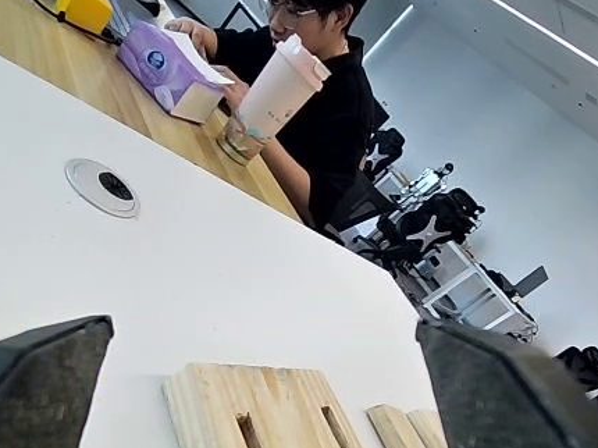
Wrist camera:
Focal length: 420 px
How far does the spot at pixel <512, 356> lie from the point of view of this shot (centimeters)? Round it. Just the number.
7

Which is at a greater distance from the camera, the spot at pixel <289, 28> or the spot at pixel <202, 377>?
spot at pixel <289, 28>

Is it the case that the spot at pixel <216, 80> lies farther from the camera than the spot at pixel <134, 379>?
yes

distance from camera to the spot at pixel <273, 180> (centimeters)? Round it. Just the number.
82

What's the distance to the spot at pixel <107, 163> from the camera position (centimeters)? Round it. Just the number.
37

